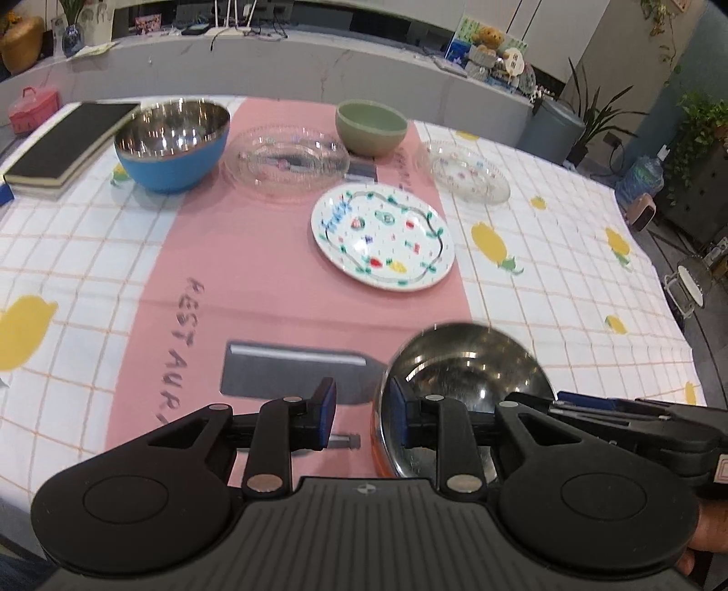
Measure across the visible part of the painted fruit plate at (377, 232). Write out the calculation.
Physical span ≈ 14.9 cm
Edge pixels: (313, 210), (453, 262)
Apparent span = √((453 − 313)² + (262 − 210)²) = 149 px
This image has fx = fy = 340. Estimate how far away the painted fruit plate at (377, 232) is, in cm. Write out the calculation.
Depth = focal length × physical span / apparent span = 340 × 14.9 / 149 = 34.0 cm
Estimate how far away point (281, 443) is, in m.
0.074
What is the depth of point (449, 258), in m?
0.333
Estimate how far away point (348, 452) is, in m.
0.219
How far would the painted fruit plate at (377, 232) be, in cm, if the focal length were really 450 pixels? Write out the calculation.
Depth = focal length × physical span / apparent span = 450 × 14.9 / 149 = 45.0 cm
